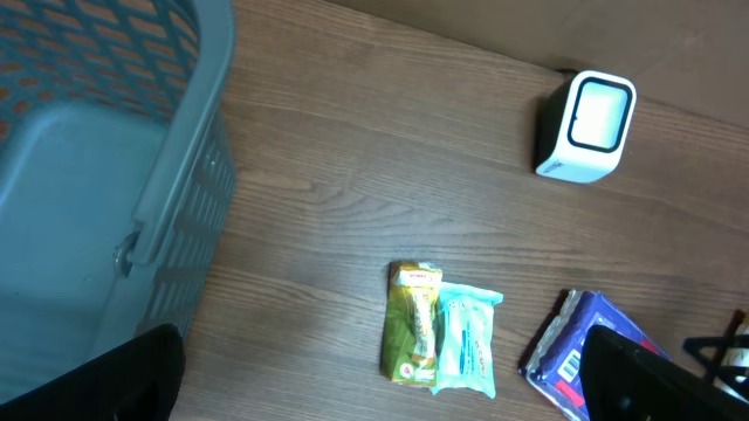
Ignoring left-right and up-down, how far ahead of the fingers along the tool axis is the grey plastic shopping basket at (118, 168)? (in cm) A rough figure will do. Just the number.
33
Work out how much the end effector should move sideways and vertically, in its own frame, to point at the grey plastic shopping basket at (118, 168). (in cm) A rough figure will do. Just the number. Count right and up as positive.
-29, -7
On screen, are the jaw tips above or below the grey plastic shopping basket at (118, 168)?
below
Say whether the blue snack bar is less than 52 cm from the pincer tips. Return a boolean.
true
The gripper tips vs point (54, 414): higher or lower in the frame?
higher
